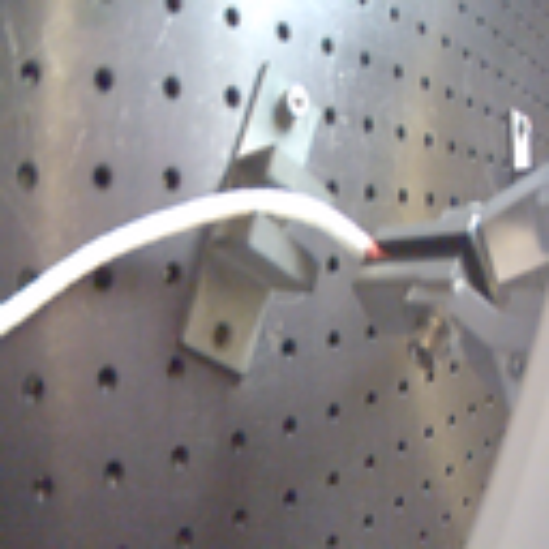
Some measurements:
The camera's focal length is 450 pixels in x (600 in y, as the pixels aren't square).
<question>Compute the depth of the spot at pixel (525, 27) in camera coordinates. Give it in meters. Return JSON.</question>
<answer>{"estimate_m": 0.319}</answer>
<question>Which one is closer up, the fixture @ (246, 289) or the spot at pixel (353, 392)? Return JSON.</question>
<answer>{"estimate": "fixture @ (246, 289)"}</answer>
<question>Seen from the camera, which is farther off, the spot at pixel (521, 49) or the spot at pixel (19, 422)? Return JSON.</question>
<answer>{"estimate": "spot at pixel (521, 49)"}</answer>
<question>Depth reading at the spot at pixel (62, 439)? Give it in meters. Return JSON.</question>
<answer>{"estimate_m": 0.128}</answer>
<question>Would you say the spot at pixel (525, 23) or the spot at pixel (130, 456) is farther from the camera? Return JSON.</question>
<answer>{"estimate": "spot at pixel (525, 23)"}</answer>
